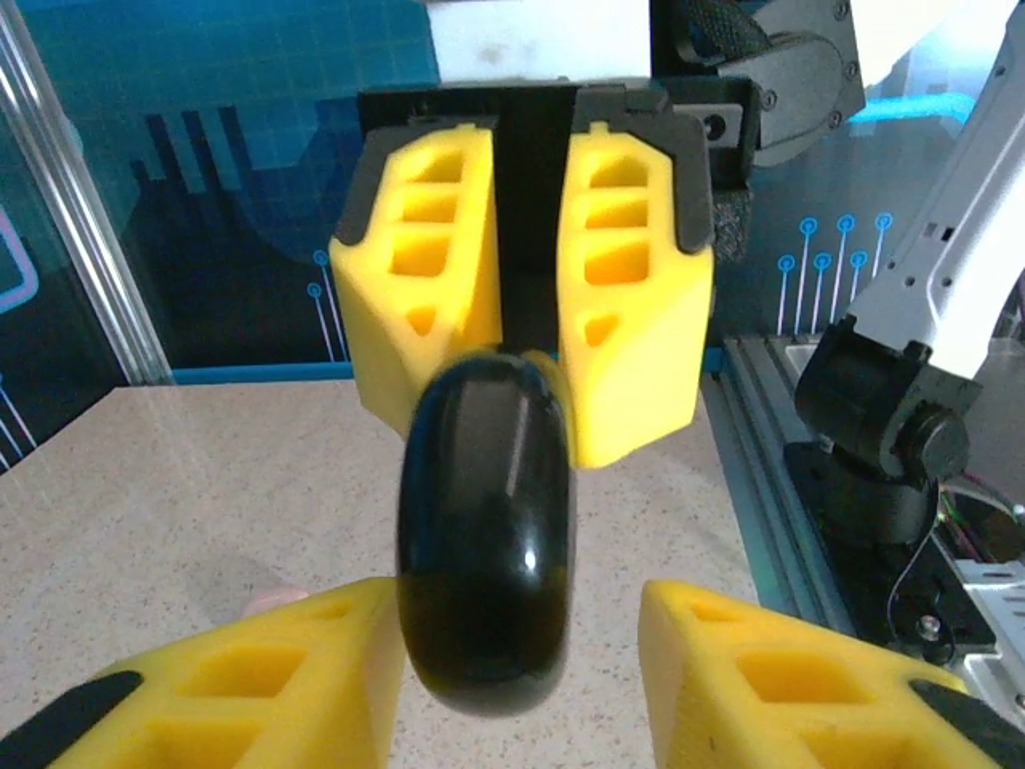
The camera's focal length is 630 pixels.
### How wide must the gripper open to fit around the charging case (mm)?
My estimate is 19 mm.

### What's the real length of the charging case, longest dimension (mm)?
42 mm.

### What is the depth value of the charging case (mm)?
It's 64 mm away.

